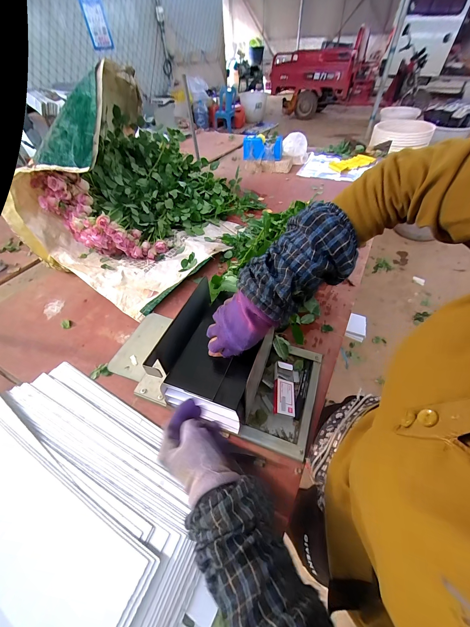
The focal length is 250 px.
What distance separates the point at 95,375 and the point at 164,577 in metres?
0.379

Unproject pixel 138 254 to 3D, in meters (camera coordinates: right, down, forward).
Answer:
(-0.304, -0.186, 0.783)

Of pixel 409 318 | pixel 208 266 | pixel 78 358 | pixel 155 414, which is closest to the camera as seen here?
pixel 155 414

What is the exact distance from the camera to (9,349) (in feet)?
2.001

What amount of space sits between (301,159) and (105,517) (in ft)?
5.297

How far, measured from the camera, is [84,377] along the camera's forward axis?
543mm

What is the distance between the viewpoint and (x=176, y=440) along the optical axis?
309 millimetres

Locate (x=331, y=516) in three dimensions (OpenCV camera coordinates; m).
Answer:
(0.127, 0.266, 0.326)

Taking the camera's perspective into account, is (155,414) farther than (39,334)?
No

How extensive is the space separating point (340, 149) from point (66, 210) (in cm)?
160.7

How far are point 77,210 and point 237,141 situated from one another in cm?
126.5

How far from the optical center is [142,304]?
0.667m

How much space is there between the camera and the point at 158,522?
33.2 centimetres

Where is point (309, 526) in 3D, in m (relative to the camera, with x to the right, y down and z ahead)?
(0.116, 0.331, 0.387)

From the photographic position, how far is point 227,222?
953 millimetres

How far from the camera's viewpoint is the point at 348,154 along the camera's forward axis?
1.552 m

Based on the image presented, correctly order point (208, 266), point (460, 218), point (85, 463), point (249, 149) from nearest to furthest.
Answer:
point (460, 218) < point (85, 463) < point (208, 266) < point (249, 149)

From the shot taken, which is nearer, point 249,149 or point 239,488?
point 239,488

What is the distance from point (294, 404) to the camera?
1.578 ft

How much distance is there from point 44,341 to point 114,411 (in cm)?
30.0

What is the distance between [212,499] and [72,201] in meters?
0.899

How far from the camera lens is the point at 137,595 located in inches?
11.21

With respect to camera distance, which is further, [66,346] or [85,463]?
[66,346]
